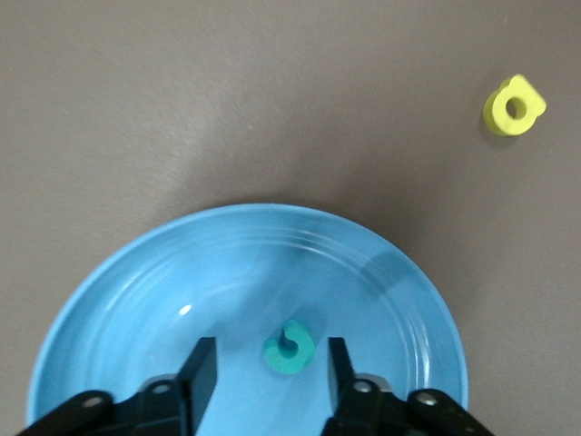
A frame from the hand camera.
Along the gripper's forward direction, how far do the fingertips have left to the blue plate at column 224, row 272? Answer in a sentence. Along the tool axis, the blue plate at column 224, row 272 sits beyond the tool tip by 0.7 centimetres.
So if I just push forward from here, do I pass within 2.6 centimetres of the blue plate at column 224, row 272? No.
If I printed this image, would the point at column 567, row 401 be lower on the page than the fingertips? Yes.
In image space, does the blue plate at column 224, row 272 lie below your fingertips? No.
